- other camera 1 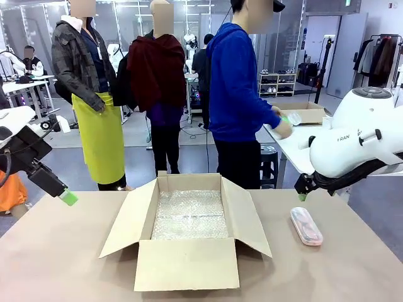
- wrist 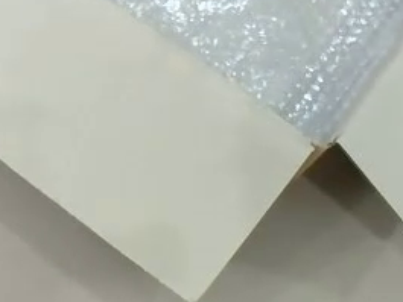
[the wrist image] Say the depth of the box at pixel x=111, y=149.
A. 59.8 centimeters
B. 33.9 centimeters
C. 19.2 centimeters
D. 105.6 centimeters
B
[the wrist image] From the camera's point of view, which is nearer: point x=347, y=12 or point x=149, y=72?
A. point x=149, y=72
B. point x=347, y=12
A
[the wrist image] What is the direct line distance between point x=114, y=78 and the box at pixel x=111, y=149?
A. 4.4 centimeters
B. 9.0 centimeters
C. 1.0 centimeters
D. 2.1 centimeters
A
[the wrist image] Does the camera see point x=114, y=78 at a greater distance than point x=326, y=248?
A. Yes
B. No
B
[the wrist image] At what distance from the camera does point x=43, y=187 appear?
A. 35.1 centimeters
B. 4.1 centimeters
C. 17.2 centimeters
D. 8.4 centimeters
A
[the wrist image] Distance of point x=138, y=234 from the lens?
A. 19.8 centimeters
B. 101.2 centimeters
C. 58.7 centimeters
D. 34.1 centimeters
D
